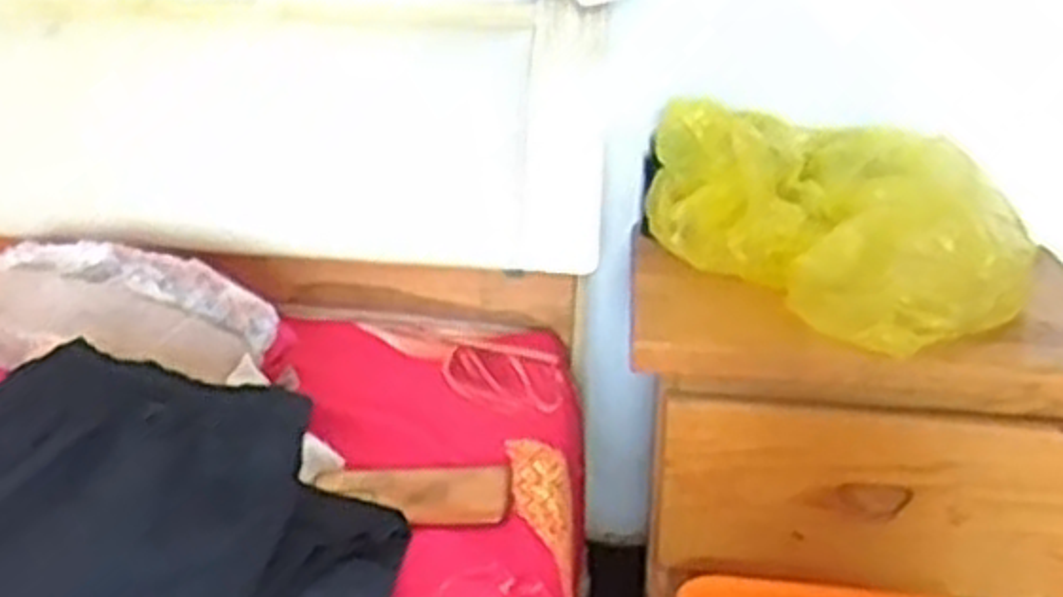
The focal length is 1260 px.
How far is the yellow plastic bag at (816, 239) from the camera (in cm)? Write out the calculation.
Opposite edges: (642, 201), (1033, 266)
Physical size ≈ 36.2 cm
Size in the image = √((1033 - 642)² + (266 - 201)²) = 396 px
Depth = focal length × physical size / size in the image = 1260 × 36.2 / 396 = 115.2 cm
